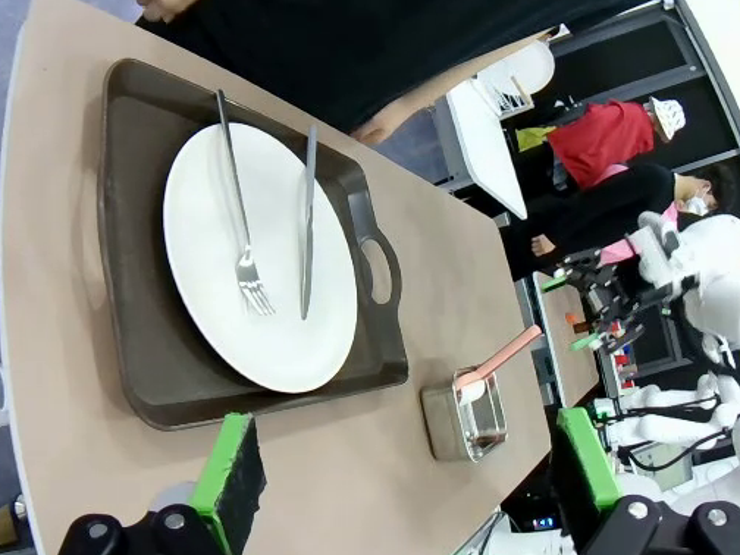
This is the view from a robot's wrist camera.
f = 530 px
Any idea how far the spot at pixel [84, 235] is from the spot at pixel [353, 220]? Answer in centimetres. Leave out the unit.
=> 37.1
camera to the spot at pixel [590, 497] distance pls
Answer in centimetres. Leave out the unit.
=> 10.4
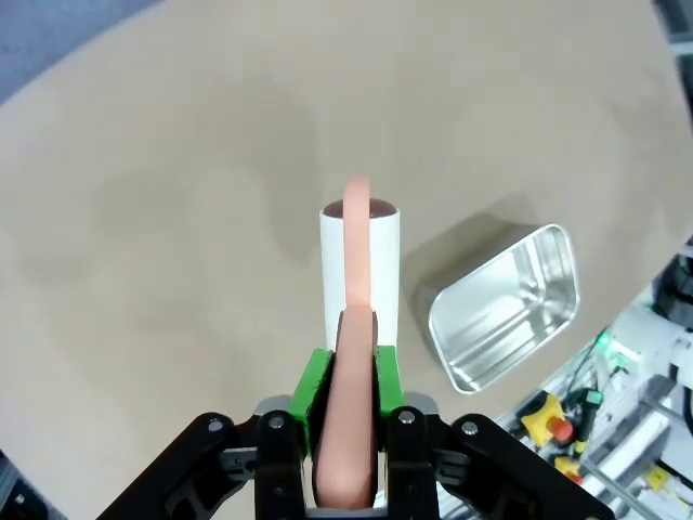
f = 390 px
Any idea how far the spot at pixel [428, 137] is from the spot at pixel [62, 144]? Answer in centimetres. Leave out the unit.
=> 34.8
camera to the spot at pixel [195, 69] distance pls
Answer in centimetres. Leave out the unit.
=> 29.8
